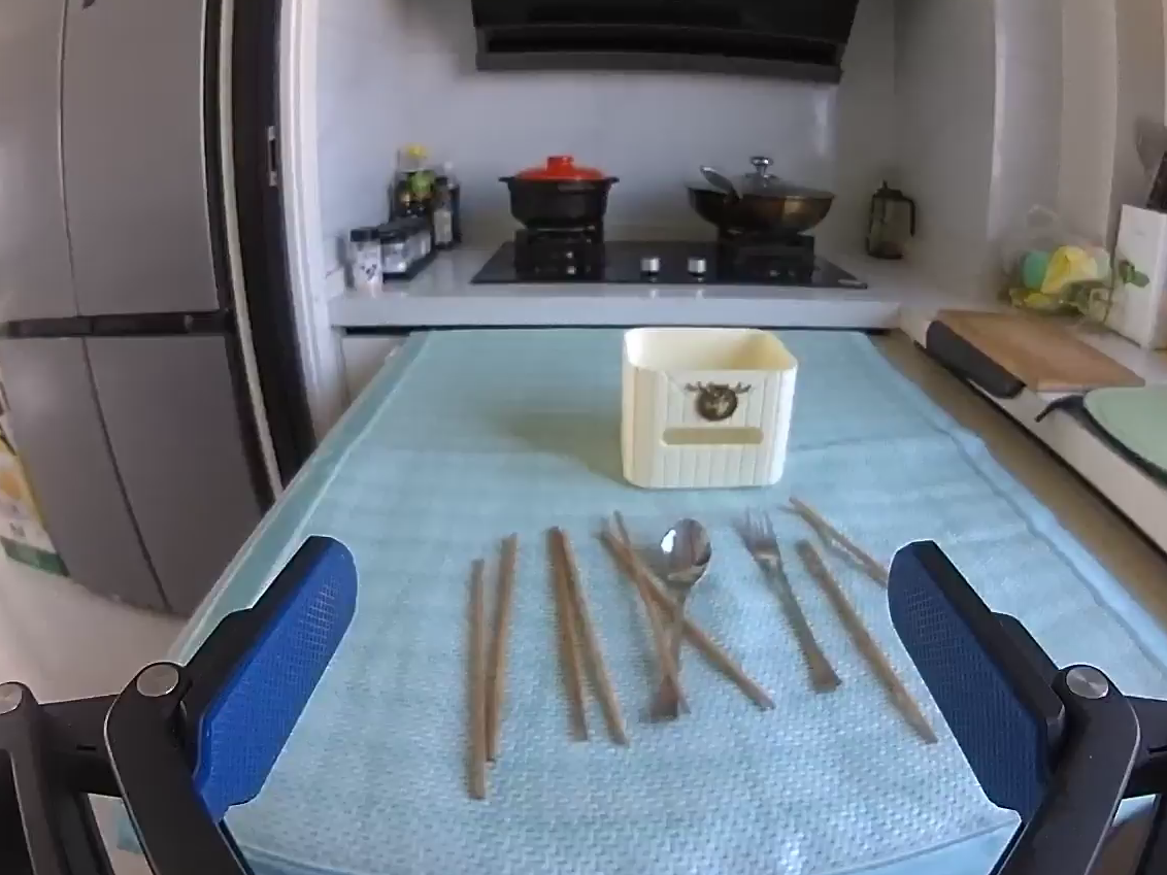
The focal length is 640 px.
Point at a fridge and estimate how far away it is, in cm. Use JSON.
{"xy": [134, 403], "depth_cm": 103.2}
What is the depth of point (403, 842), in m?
0.25
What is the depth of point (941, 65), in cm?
120.4
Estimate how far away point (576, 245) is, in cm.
127.8
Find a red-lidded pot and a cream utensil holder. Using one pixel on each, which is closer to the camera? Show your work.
Red-lidded pot: pixel (558, 194), depth ≈ 122.6 cm
Cream utensil holder: pixel (706, 394), depth ≈ 57.3 cm
Depths: 57.3 < 122.6
Answer: cream utensil holder
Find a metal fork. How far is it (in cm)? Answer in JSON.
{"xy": [758, 534], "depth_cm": 53.8}
